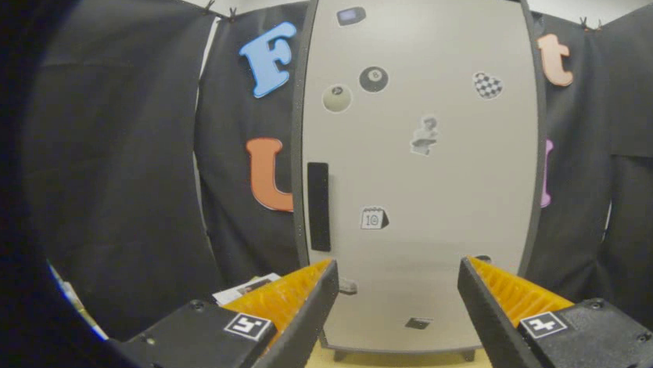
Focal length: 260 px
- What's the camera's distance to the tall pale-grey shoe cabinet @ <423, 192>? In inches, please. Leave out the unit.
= 13.6
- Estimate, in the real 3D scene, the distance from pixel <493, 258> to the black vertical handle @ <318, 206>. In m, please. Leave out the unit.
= 0.294
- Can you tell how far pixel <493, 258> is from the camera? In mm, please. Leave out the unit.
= 332
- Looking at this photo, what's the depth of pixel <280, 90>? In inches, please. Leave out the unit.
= 38.4
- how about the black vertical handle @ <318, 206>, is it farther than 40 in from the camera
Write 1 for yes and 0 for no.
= 0
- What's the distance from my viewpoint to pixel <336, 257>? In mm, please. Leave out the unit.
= 400
